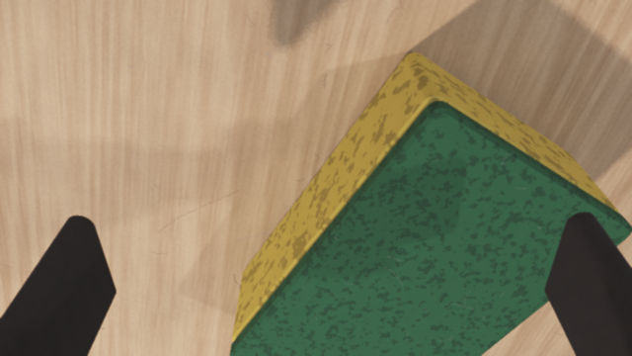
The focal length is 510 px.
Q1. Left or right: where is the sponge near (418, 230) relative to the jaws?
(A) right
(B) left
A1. A

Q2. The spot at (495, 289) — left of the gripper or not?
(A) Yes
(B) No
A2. B

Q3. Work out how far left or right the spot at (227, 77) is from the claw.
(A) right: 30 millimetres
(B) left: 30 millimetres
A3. B

